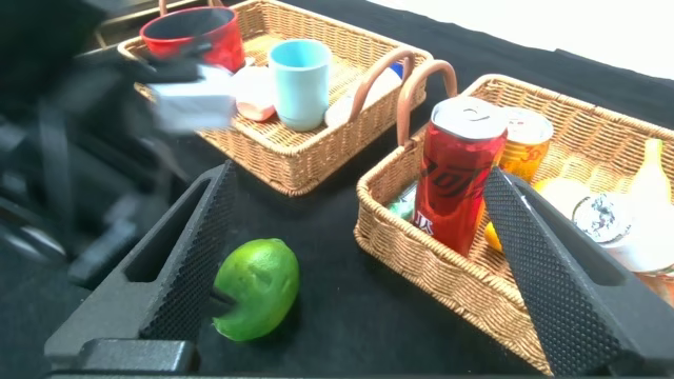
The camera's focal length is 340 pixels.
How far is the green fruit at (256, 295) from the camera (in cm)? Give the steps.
Actual size ~ 7.4 cm
Edges: (256, 240), (256, 337)
Size in pixels = 337 - 240 = 97 px
Depth = focal length * actual size / size in pixels = 340 * 7.4 / 97 = 25.9 cm
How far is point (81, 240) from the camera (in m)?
0.18
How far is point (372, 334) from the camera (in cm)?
28.7
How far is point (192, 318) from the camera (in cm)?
8.9
